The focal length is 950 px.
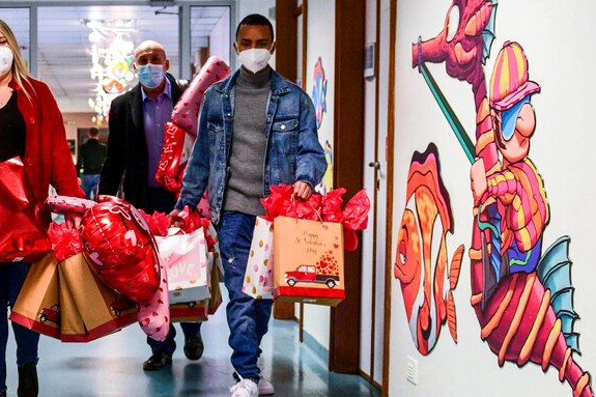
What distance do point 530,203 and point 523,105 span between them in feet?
0.89

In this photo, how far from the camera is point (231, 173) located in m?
3.99

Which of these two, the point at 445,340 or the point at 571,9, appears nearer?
the point at 571,9

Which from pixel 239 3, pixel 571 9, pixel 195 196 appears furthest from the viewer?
pixel 239 3

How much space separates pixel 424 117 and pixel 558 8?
1085 mm

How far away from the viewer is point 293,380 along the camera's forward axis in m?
4.59

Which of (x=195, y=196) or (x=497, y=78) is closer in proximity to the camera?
(x=497, y=78)

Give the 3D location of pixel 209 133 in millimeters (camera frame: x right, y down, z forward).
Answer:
(-375, -277, 4028)

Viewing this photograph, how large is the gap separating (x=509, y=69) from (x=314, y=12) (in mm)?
3011

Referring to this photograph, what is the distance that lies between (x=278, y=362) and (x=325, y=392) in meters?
0.74

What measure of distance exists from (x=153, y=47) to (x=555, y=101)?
8.11 feet

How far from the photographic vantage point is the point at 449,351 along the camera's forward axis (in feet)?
10.6

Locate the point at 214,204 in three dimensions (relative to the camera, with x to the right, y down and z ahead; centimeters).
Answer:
(-35, 3, 399)

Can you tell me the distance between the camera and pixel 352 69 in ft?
15.3

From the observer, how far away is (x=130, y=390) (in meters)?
4.30

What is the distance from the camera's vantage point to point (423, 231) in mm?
3563

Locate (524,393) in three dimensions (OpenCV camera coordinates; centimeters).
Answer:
(60, 52, 259)

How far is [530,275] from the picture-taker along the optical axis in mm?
2596

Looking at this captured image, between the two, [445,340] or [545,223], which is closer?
[545,223]

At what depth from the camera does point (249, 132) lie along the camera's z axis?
3994 millimetres

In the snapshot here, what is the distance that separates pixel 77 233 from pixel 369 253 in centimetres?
161

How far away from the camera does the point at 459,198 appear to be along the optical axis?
316 centimetres

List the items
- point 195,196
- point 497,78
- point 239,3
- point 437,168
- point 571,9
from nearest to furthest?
point 571,9, point 497,78, point 437,168, point 195,196, point 239,3
